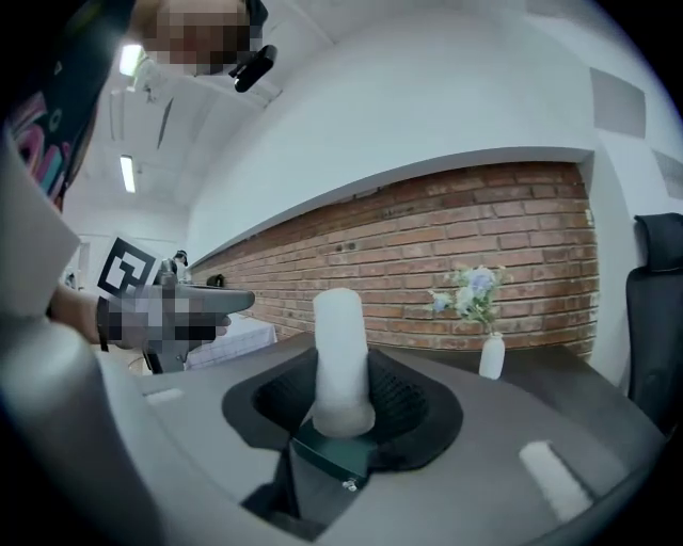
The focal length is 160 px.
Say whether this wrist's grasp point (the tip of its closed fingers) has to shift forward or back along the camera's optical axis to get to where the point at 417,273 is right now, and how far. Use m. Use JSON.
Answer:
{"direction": "forward", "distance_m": 0.470}

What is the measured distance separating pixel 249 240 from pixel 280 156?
28.33 inches

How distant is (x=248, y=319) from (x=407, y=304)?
1.170 m

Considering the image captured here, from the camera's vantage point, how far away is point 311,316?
33.28 inches

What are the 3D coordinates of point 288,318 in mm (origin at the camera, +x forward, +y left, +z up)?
(941, 344, -300)

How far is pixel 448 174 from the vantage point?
0.504 m

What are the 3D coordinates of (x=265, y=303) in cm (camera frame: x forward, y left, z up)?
(108.0, 57.1, -24.3)

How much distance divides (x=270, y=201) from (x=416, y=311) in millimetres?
946

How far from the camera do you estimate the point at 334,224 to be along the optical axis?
0.775 meters

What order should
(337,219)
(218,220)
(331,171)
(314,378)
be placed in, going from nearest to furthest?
(314,378) → (331,171) → (337,219) → (218,220)

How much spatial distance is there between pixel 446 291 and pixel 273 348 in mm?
743

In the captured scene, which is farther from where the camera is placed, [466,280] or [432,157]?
[432,157]

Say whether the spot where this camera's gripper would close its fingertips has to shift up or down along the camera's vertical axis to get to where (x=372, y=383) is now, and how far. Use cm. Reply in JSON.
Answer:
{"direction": "down", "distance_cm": 2.1}

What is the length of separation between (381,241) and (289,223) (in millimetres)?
600

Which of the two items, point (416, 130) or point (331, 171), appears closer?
point (416, 130)

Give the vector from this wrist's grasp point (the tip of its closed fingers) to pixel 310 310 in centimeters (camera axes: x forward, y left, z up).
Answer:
(74.2, 18.0, -17.1)

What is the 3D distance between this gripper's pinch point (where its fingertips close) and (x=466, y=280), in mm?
411

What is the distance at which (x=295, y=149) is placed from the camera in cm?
75.8

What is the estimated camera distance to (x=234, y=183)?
1201 millimetres

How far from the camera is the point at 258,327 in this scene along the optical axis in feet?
3.079

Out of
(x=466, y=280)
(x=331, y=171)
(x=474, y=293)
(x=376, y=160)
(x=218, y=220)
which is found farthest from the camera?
(x=218, y=220)

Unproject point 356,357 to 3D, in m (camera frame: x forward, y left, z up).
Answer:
(0.098, -0.008, -0.058)

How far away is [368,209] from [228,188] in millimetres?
1461

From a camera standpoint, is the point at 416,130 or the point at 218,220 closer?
the point at 416,130

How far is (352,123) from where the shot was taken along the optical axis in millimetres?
566

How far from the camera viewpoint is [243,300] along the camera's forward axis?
189 millimetres

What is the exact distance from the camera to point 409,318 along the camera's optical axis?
587 millimetres
